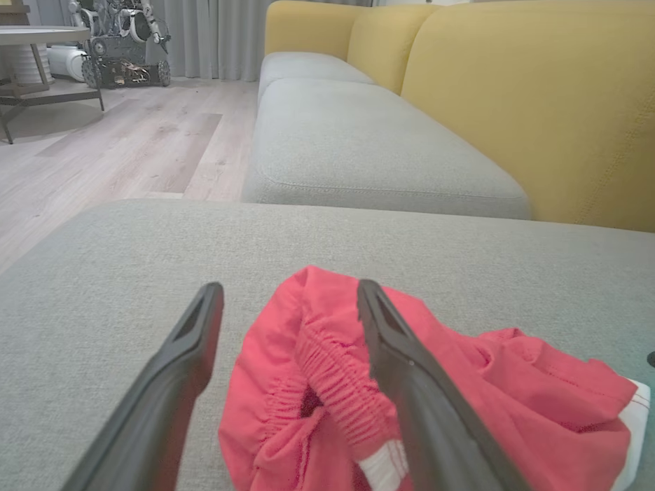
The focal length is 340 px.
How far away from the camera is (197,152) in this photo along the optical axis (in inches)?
64.52

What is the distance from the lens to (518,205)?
0.715 meters

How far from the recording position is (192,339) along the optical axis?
77mm

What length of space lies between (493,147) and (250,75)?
10.530ft

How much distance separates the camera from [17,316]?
0.248 m

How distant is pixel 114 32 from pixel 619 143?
138.80 inches

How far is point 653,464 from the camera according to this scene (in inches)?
8.56

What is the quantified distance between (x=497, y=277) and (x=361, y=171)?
0.367m

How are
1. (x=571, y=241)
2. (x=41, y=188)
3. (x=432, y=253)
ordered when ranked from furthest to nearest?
(x=41, y=188) > (x=571, y=241) > (x=432, y=253)

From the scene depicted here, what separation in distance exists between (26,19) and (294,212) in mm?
3192

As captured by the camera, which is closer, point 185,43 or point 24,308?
point 24,308

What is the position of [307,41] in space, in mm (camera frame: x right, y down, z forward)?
(-151, -1543, 2632)

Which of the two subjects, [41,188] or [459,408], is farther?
[41,188]

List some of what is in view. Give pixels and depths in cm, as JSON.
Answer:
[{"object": "pale wood-plank floor", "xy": [50, 171], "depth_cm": 128.4}, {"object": "long grey fabric sofa", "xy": [372, 149], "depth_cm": 73.7}]

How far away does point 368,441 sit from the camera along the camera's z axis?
124mm

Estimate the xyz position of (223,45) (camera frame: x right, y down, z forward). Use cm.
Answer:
(-101.2, -195.9, 330.8)

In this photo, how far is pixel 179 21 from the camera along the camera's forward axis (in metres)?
3.125

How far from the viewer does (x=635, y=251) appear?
0.462 m
